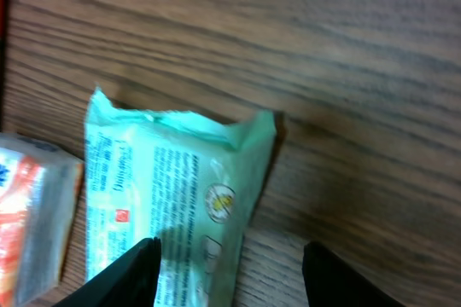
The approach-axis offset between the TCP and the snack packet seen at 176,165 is 0.5 inches.
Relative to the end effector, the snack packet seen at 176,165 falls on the left.
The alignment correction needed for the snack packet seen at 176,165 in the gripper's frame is 0.8 inches to the left and 1.1 inches up.
